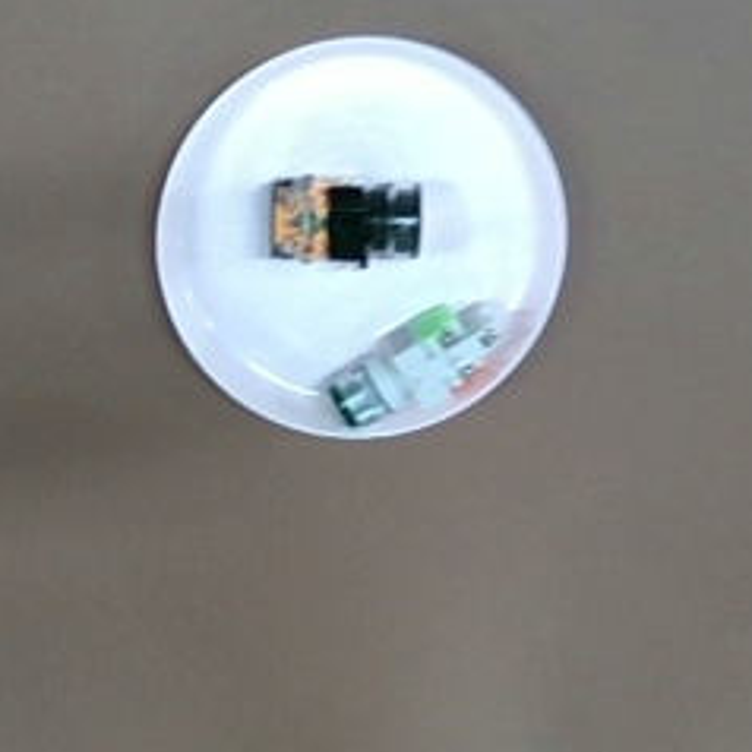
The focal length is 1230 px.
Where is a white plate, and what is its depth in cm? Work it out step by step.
Location: (355, 109)
Endpoints: (218, 381), (506, 93)
Apparent size = sqrt((506 - 218)**2 + (381 - 93)**2) = 407 px
Actual size ~ 18.5 cm
Depth = focal length * actual size / apparent size = 1230 * 18.5 / 407 = 55.9 cm
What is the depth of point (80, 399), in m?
0.59
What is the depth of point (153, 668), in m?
0.63
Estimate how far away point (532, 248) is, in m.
0.57
